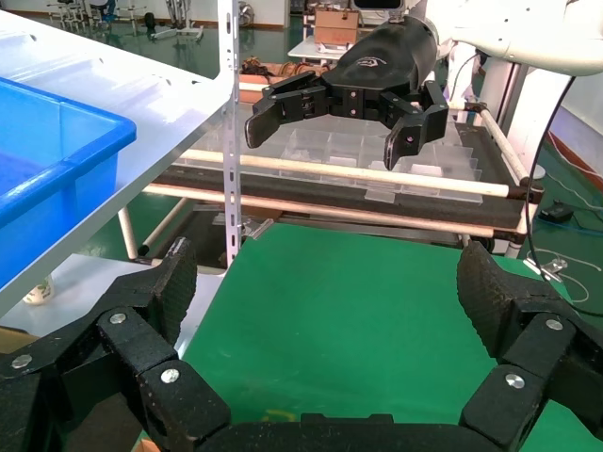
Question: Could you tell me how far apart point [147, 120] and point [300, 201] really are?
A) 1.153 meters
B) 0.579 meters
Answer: B

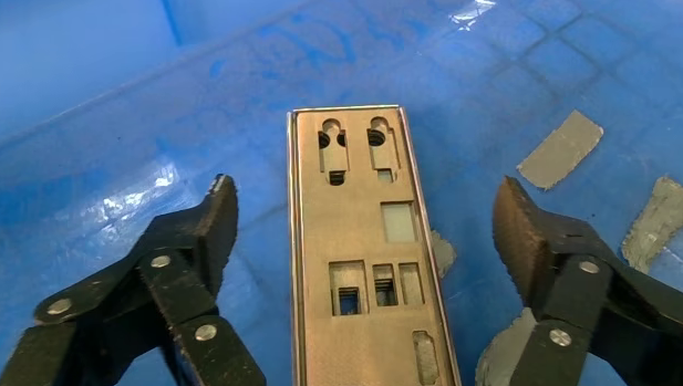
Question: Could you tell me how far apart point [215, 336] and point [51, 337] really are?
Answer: 0.031 meters.

